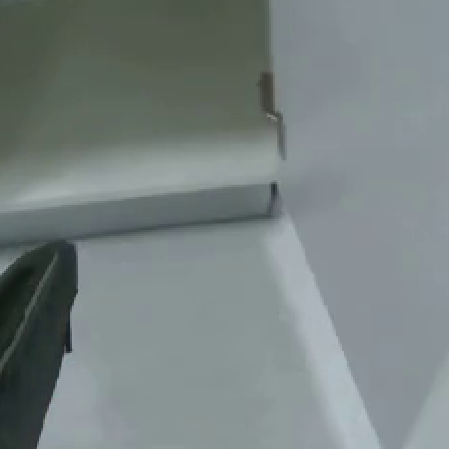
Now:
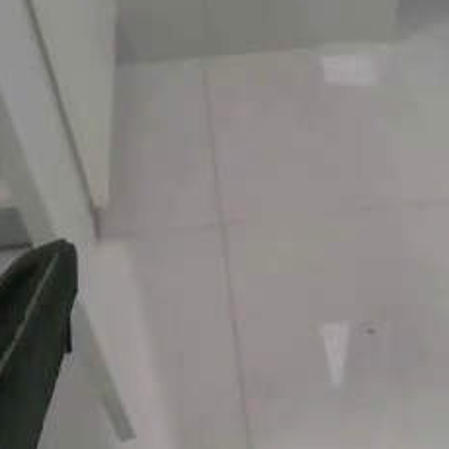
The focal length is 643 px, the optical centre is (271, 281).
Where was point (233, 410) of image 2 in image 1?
out of view
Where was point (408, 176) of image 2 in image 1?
out of view
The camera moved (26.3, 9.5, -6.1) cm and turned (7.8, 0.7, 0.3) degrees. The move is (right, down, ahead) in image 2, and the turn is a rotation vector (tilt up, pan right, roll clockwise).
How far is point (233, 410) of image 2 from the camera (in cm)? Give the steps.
Same point in image 1: out of view, so can't triangulate
Depth by eye ≈ 79.0 cm
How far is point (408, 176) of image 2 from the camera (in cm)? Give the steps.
Same point in image 1: out of view, so can't triangulate
Depth by eye ≈ 104.9 cm
